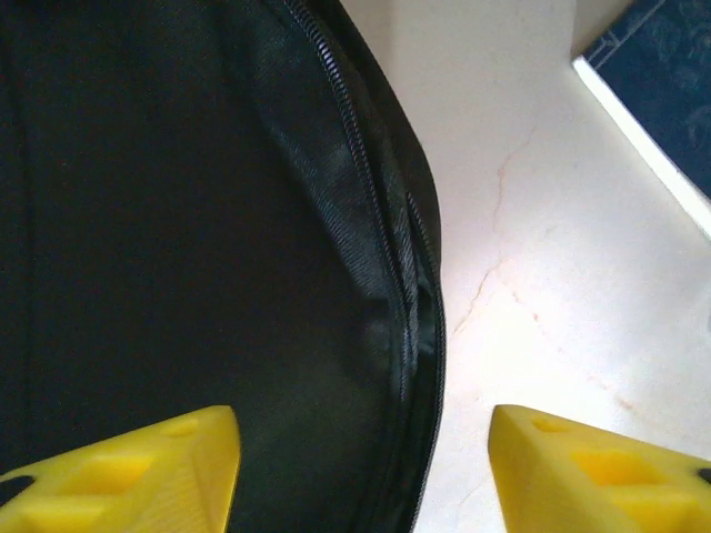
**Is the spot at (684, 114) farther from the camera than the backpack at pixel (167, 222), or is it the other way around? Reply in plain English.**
The spot at (684, 114) is deeper.

